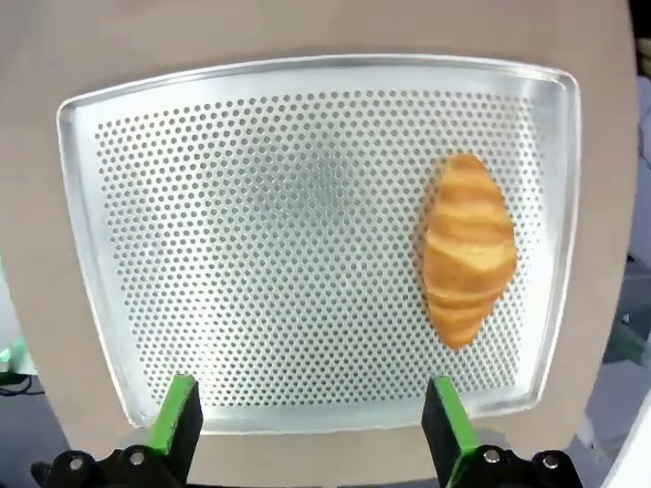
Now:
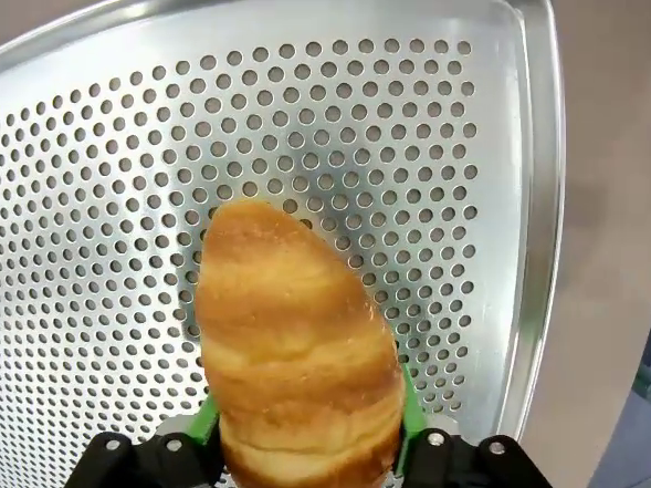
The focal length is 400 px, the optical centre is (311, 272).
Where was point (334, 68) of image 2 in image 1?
[497, 107]
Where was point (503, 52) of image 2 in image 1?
[558, 106]
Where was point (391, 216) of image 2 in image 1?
[513, 170]
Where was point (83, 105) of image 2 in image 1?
[388, 100]
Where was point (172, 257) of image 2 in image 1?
[422, 179]
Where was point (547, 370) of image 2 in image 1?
[575, 258]
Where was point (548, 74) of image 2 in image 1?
[576, 117]
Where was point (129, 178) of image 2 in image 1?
[408, 139]
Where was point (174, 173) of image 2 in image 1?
[430, 140]
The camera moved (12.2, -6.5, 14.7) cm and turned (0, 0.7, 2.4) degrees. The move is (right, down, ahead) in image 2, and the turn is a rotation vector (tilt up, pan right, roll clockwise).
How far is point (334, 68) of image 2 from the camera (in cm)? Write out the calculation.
Same point in image 1: (497, 107)
Lens distortion: too large to triangulate
Estimated depth ≈ 11.0 cm
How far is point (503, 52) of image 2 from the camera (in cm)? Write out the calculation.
Same point in image 1: (558, 106)
Lens distortion: too large to triangulate
Estimated depth ≈ 10.4 cm
